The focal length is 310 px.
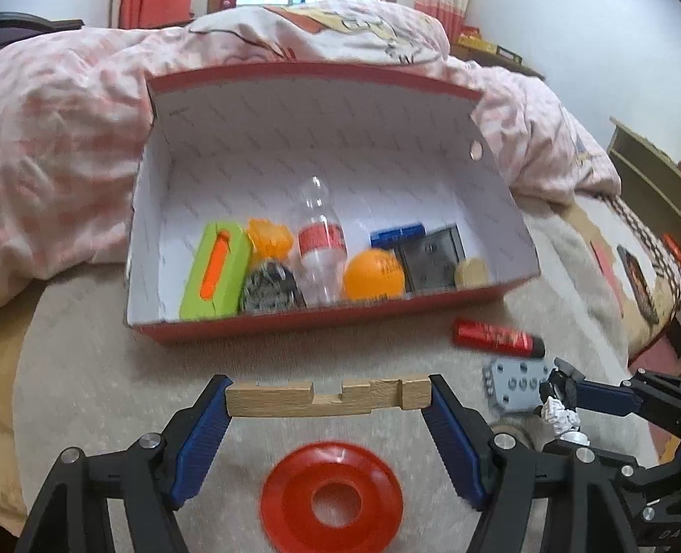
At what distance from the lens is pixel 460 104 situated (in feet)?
0.754

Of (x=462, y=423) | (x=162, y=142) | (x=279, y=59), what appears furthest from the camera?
(x=279, y=59)

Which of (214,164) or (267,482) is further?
(214,164)

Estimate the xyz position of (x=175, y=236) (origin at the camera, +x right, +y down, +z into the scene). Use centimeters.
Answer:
(-12.2, -3.2, 20.3)

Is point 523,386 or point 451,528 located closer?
point 451,528

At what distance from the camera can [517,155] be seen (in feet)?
1.068

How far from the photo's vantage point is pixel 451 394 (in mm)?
98

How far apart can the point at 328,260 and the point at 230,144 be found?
0.144 meters

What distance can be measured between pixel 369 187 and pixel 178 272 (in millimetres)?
168

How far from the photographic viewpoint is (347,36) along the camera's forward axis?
25.3cm

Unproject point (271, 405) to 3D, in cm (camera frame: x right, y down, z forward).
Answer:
(-2.5, 4.7, 10.3)

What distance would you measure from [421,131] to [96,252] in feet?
1.020

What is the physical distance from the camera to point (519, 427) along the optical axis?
0.520 ft

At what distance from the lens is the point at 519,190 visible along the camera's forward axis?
37.8 cm

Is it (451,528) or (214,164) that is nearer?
(451,528)

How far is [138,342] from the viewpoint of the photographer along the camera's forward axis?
6.62 inches

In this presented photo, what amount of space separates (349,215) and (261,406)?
0.170 metres

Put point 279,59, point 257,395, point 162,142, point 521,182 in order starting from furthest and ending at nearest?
point 521,182 > point 279,59 > point 162,142 > point 257,395

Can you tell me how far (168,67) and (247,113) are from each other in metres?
0.096

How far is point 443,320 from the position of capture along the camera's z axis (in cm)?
21.4

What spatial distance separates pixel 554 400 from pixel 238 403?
6.15 inches

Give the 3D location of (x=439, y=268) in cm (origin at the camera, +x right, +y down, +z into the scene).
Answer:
(7.7, -0.7, 22.9)

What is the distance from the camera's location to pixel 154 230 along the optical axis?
0.189 metres
